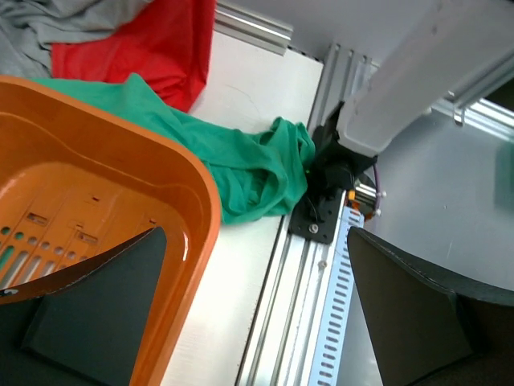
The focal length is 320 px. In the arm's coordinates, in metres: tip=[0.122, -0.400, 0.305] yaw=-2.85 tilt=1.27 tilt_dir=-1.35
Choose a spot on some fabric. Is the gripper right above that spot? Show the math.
Fabric: at (258, 169)
Spot straight below the gripper: (210, 291)
Gap right in the picture ≈ 0.056 m
Gap up in the picture ≈ 0.167 m
Picture right, in the arm's axes = (cos(yaw), sin(yaw)) = (cos(-2.85), sin(-2.85)) = (-0.958, -0.287)
Picture up, in the arm's axes = (-sin(yaw), cos(yaw)) = (0.287, -0.958)
Move = gap right × picture right + gap up × picture up = 0.056 × (-0.958, -0.287) + 0.167 × (0.287, -0.958) = (-0.006, -0.176) m
Goal = tip + move = (0.122, -0.400) + (-0.006, -0.176) = (0.116, -0.576) m
Length of the move = √((-0.006)² + (-0.176)²) = 0.176 m
Lined up (within 0.02 m)? 0.176 ≥ 0.02, so no
